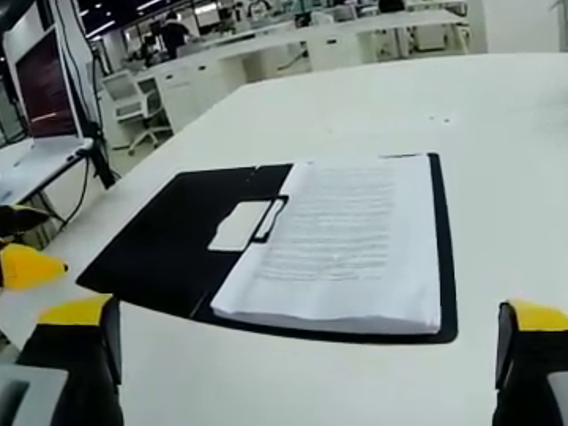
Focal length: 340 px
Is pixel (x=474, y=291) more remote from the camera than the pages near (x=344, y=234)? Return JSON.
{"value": false}
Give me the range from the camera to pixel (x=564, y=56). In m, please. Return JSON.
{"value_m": 0.731}
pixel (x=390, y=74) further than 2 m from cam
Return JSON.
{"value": false}
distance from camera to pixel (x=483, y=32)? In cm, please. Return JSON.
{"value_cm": 204.8}
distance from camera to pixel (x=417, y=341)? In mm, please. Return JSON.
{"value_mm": 243}
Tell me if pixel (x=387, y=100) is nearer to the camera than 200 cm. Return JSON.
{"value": true}
